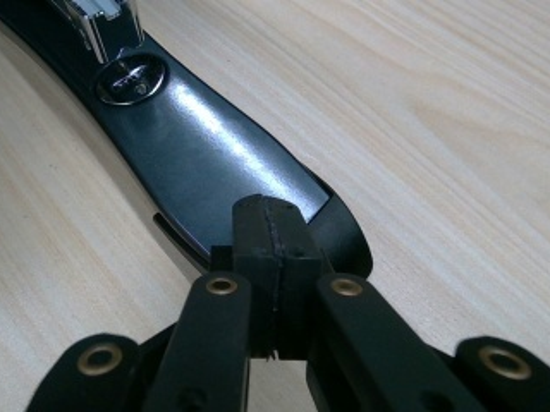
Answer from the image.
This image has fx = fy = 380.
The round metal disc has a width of 2.6cm.
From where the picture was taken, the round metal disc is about 13.8cm away.
